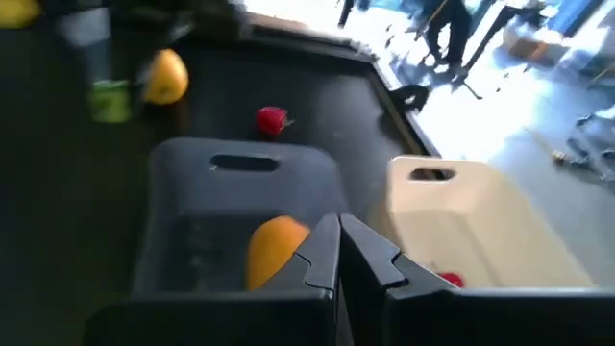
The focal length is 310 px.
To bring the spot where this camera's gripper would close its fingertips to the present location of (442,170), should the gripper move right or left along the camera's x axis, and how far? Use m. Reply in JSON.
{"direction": "right", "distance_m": 0.128}

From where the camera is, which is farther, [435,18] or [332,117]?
[435,18]

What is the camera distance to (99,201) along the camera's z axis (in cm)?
26.9

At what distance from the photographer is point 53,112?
1.065 ft

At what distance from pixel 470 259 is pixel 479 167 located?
0.098 meters

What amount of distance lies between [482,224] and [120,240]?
35.0 cm

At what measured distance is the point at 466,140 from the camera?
2.232 m

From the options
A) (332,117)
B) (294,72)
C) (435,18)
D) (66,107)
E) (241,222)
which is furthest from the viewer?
(435,18)

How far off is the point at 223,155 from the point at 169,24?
0.100 m

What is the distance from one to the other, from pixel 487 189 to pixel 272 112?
25.7 cm

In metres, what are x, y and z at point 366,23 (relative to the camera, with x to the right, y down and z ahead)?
(0.580, -1.605, 3.329)

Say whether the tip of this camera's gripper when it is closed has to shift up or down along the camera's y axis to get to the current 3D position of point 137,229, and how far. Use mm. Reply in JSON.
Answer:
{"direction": "down", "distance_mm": 28}

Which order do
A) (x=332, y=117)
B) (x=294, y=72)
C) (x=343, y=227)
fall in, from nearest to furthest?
(x=343, y=227)
(x=332, y=117)
(x=294, y=72)

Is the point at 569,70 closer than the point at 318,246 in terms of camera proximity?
No

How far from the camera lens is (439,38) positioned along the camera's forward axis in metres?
2.944

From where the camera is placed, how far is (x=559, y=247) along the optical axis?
264mm

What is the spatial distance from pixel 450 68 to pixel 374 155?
3.033 meters

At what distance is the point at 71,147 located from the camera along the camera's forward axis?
0.300 metres

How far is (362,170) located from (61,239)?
0.304 metres

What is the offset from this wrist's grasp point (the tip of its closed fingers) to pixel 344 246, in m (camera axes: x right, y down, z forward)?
(-0.002, 0.001, -0.024)

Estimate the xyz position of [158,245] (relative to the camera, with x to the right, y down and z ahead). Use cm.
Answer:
(-12.6, 5.9, 25.4)

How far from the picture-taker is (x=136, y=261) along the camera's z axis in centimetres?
24.3

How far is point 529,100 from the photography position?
307.5 cm

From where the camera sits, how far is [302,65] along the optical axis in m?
0.546

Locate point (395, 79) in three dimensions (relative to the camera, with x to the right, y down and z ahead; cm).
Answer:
(14.9, -16.9, 56.0)

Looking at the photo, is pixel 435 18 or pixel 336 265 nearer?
pixel 336 265

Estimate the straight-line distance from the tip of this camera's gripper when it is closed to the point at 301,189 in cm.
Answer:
17.3
